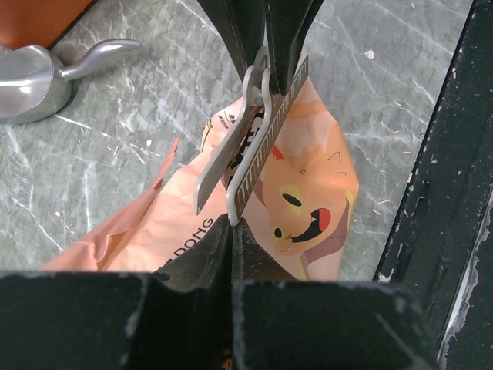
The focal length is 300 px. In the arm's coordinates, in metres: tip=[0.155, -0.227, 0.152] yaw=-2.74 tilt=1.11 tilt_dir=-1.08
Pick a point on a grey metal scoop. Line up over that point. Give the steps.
Grey metal scoop: at (35, 79)
Going straight down, the gripper lands at: (264, 238)
Gap right in the image ≈ -0.277 m
Gap up in the image ≈ 0.186 m
Image right, in the arm's axes = (cos(yaw), sin(yaw)) = (cos(-2.74), sin(-2.74)) = (-0.920, -0.391)
Image up, in the arm's axes = (-sin(yaw), cos(yaw)) = (0.391, -0.920)
Move = gap right × image right + gap up × image up = -0.277 × (-0.920, -0.391) + 0.186 × (0.391, -0.920) = (0.328, -0.063) m
Goal = tip + move = (0.155, -0.227) + (0.328, -0.063) = (0.483, -0.290) m
Length of the move = √(0.328² + (-0.063)²) = 0.334 m
Lined up already (within 0.02 m)? 0.334 ≥ 0.02, so no
